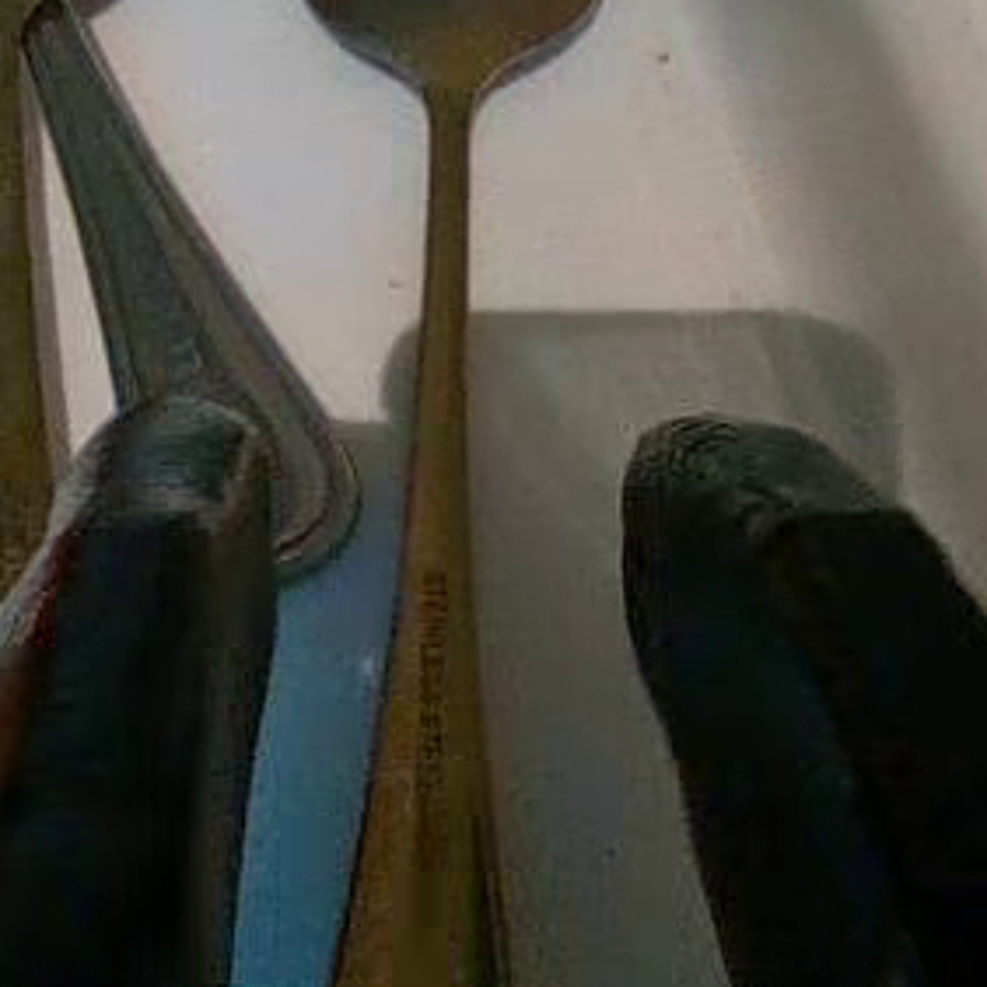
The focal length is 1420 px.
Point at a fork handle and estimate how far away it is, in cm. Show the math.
Location: (183, 334)
Edges: (104, 330), (220, 259)
Size in the image = sqrt((220 - 104)^2 + (330 - 259)^2) = 136 px
Physical size: about 1.5 cm
Depth = focal length * physical size / size in the image = 1420 * 1.5 / 136 = 15.7 cm
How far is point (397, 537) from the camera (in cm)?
13.8
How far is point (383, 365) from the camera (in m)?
0.15
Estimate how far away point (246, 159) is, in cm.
16.7
